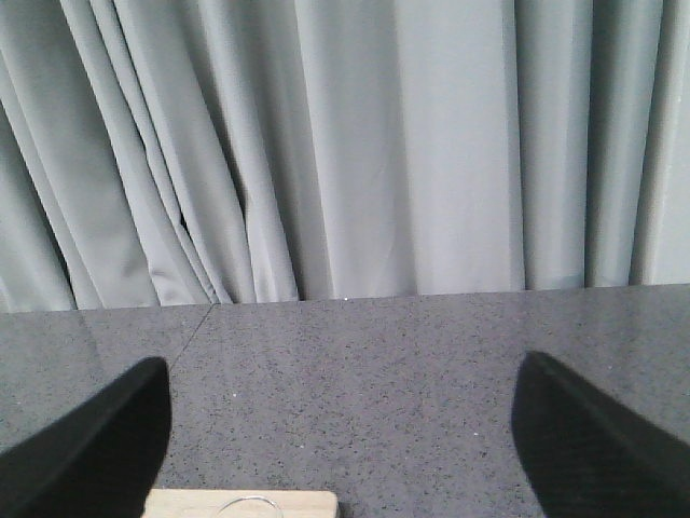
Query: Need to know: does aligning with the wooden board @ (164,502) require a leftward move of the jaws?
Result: yes
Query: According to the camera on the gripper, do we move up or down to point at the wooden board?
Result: down
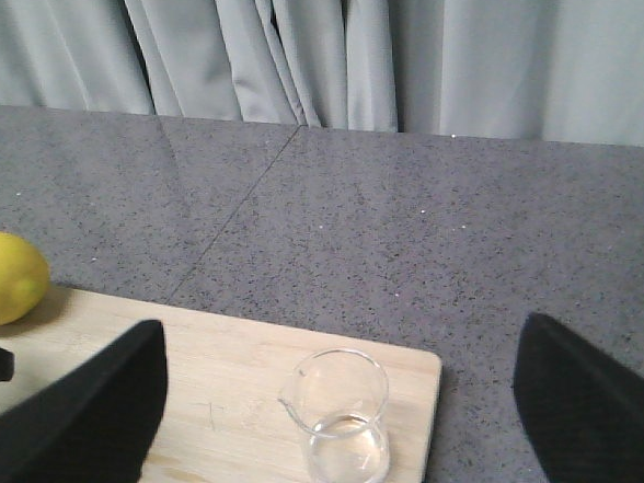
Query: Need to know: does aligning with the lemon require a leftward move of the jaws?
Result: yes
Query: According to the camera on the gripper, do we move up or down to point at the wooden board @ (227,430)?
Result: down
